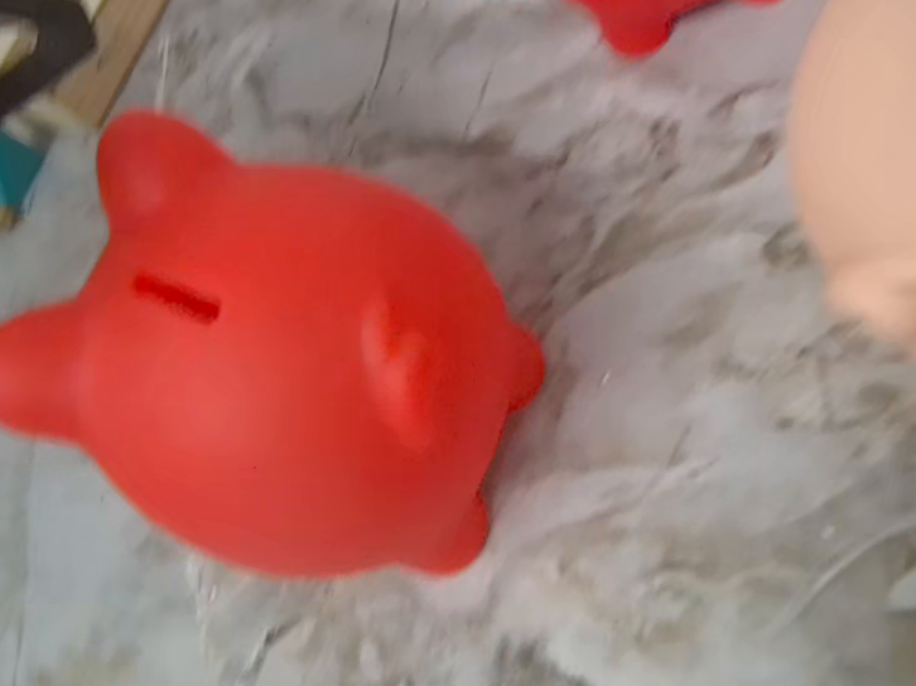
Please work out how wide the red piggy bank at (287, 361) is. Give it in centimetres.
10.5

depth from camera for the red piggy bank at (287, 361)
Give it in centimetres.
18.3

